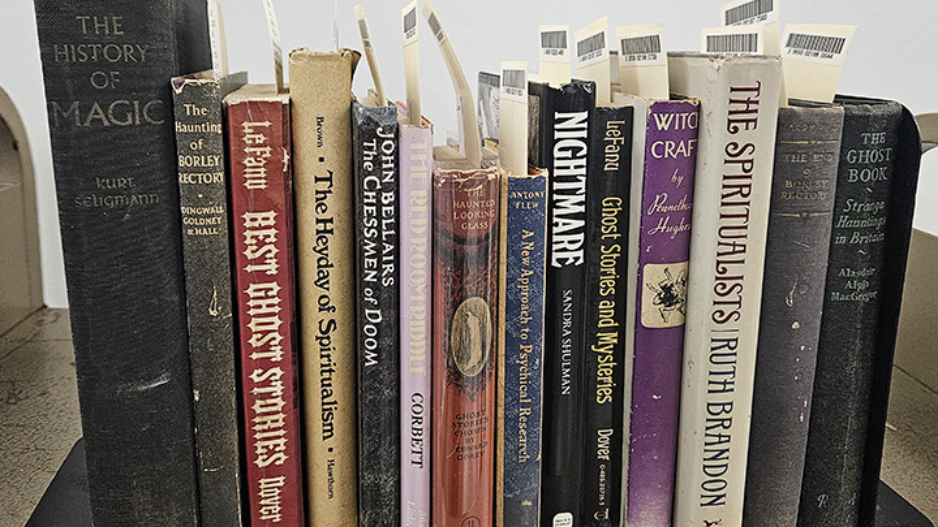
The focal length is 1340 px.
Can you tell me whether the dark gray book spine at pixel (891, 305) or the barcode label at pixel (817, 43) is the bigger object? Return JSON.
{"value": "dark gray book spine"}
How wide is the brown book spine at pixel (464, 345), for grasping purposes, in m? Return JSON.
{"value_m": 0.030}
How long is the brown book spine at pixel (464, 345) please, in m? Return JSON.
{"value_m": 0.176}
